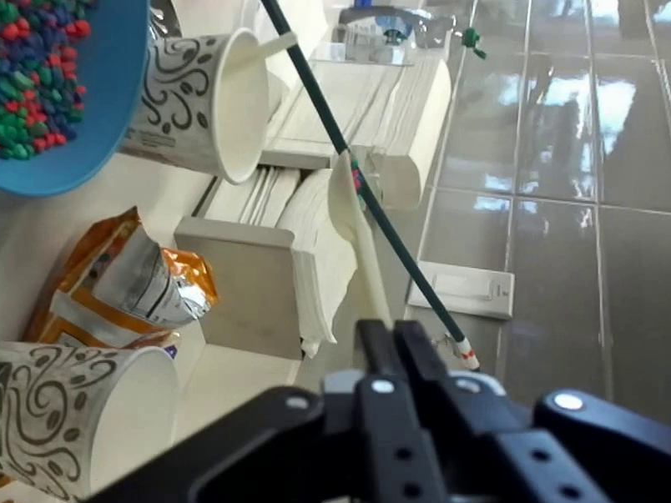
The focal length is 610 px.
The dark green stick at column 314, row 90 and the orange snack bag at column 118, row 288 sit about 17.8 cm from each other.
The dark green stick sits 39.6 cm from the camera.
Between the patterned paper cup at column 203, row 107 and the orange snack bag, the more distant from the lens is the orange snack bag.
